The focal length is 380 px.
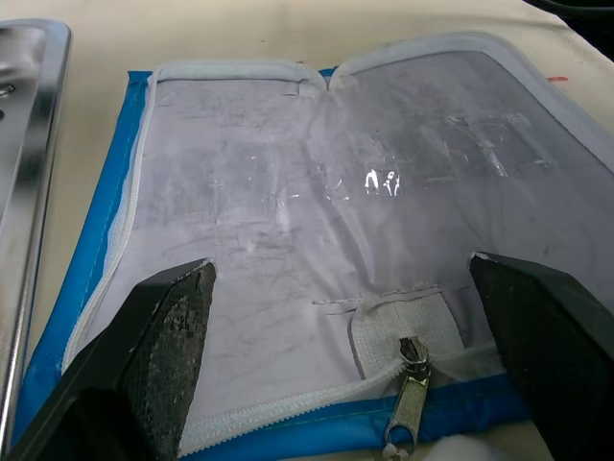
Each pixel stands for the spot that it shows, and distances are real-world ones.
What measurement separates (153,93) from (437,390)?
0.557 feet

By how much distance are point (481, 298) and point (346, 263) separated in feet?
0.120

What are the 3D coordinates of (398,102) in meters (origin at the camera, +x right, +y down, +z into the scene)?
(0.037, -0.052, 0.154)

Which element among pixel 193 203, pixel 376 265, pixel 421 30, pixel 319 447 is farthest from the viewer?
pixel 421 30

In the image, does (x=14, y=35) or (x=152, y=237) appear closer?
(x=152, y=237)

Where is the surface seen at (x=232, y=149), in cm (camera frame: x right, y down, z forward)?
(-2.9, -3.1, 14.5)

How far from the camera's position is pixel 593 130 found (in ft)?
0.441

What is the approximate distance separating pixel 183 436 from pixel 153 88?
15.5 centimetres

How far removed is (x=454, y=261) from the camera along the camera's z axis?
0.348 feet

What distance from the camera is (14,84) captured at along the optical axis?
19.4cm

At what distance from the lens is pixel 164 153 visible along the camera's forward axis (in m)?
0.147

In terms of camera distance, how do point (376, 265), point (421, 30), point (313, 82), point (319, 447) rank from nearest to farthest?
1. point (319, 447)
2. point (376, 265)
3. point (313, 82)
4. point (421, 30)

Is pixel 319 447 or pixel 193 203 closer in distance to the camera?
pixel 319 447

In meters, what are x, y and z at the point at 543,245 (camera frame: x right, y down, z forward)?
(0.067, 0.005, 0.106)

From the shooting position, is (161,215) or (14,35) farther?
(14,35)

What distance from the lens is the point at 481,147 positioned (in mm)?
133

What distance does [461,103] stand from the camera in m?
0.152

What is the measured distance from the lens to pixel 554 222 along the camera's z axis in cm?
10.9

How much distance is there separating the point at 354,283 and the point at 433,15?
19.1 centimetres

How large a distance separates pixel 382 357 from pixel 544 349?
0.116 ft

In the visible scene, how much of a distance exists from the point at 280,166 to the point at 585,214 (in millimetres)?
97

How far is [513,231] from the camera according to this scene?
0.110 metres

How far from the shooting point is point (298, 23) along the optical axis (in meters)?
0.230
